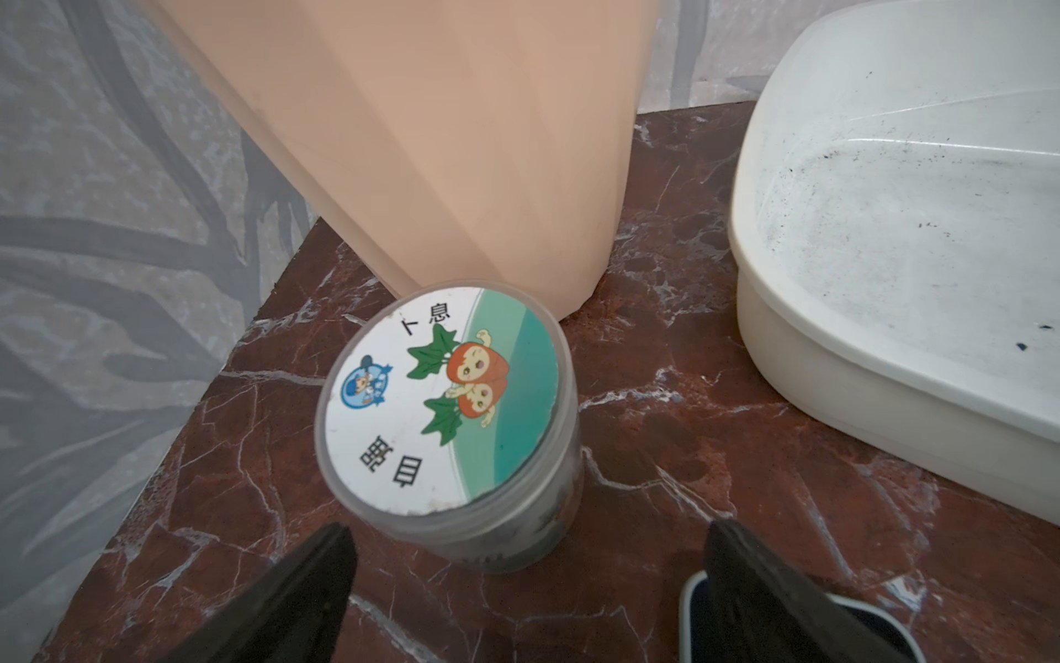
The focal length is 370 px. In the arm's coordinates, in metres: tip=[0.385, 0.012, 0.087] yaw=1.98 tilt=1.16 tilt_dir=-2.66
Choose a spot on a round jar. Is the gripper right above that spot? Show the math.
Round jar: at (442, 396)
Going straight down, the gripper lands at: (558, 584)
Gap right in the image ≈ -0.026 m
Gap up in the image ≈ 0.036 m
Image right, in the arm's axes = (cos(yaw), sin(yaw)) = (cos(1.98), sin(1.98)) = (-0.398, 0.917)
Image up, in the arm's axes = (-sin(yaw), cos(yaw)) = (-0.917, -0.398)
Move = gap right × image right + gap up × image up = -0.026 × (-0.398, 0.917) + 0.036 × (-0.917, -0.398) = (-0.023, -0.038) m
Goal = tip + move = (0.385, 0.012) + (-0.023, -0.038) = (0.362, -0.026) m
Distance to move = √((-0.023)² + (-0.038)²) = 0.044 m
Lined up (within 0.02 m)? 0.044 ≥ 0.02, so no
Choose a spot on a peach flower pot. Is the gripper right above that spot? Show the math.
Peach flower pot: at (458, 142)
Going straight down, the gripper lands at: (558, 584)
Gap right in the image ≈ -0.013 m
Gap up in the image ≈ 0.095 m
Image right, in the arm's axes = (cos(yaw), sin(yaw)) = (cos(1.98), sin(1.98)) = (-0.398, 0.917)
Image up, in the arm's axes = (-sin(yaw), cos(yaw)) = (-0.917, -0.398)
Move = gap right × image right + gap up × image up = -0.013 × (-0.398, 0.917) + 0.095 × (-0.917, -0.398) = (-0.082, -0.050) m
Goal = tip + move = (0.385, 0.012) + (-0.082, -0.050) = (0.303, -0.038) m
Distance to move = √((-0.082)² + (-0.050)²) = 0.096 m
Lined up (within 0.02 m)? 0.096 ≥ 0.02, so no
